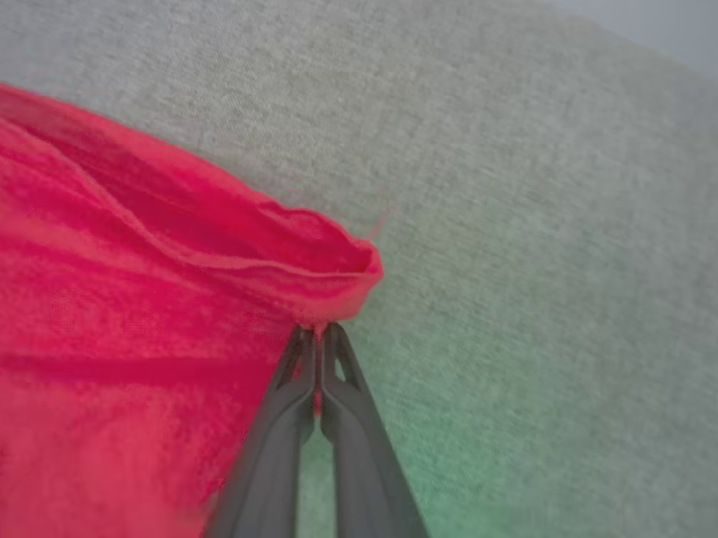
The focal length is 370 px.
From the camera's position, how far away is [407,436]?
12.4 cm

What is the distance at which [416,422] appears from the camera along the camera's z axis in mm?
123

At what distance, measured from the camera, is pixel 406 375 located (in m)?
0.12

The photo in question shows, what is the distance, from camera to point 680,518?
0.14m

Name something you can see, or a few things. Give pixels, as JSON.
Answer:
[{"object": "garment", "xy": [337, 276]}]

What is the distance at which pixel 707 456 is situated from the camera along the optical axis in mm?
134
